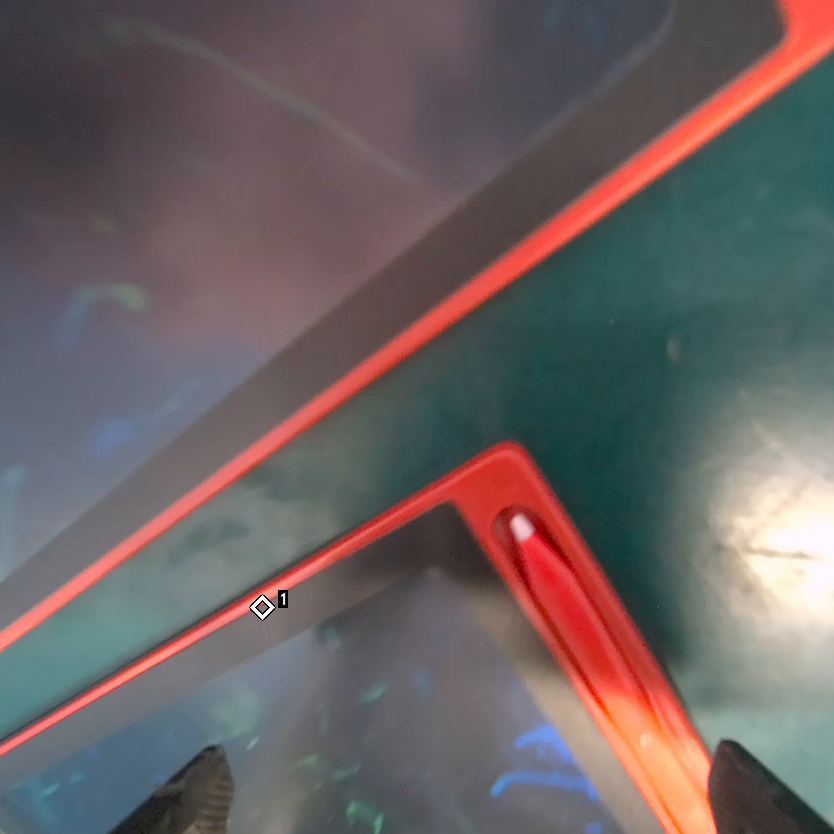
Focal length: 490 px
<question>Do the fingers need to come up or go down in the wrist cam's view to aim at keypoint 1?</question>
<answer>Up</answer>
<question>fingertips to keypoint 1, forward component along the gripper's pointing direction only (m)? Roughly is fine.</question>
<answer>Roughly 0.02 m</answer>
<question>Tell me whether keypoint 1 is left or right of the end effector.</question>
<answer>Left</answer>
